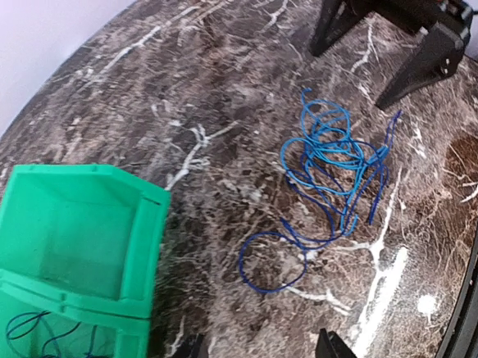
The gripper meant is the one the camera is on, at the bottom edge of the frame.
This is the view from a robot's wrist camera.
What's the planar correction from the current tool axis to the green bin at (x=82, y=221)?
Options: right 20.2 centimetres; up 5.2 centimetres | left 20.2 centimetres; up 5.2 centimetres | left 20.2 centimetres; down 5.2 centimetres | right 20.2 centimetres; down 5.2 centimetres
left 20.2 centimetres; down 5.2 centimetres
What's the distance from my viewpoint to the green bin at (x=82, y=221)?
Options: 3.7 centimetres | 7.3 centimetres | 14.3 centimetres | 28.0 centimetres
28.0 centimetres
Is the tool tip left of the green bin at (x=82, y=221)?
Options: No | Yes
No
